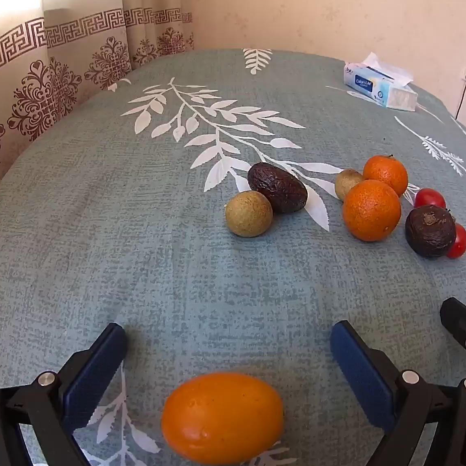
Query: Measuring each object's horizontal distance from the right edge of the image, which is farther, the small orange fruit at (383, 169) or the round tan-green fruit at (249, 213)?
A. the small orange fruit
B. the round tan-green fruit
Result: B
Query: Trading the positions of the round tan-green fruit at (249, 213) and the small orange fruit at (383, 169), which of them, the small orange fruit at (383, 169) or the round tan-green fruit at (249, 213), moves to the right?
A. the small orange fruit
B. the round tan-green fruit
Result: B
